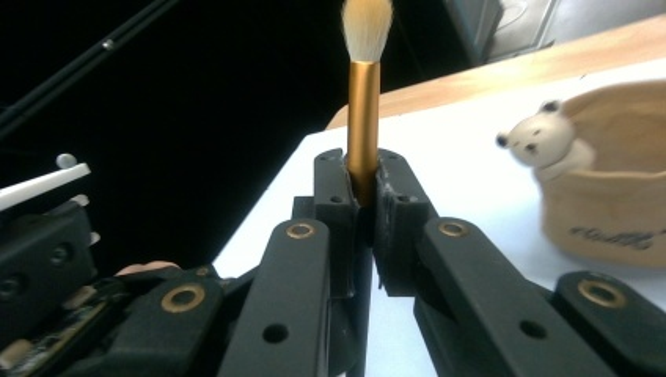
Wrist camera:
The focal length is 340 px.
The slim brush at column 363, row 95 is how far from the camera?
10.0 cm.
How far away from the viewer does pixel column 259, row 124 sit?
127.3 cm.
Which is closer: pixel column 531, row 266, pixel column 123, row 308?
Pixel column 123, row 308.
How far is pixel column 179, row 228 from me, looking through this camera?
108.2 cm.
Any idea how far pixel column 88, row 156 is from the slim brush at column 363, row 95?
107.3 cm.
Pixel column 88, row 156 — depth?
93.0 cm.
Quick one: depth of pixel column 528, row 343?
4.8 cm.
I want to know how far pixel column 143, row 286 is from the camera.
14.6 cm.
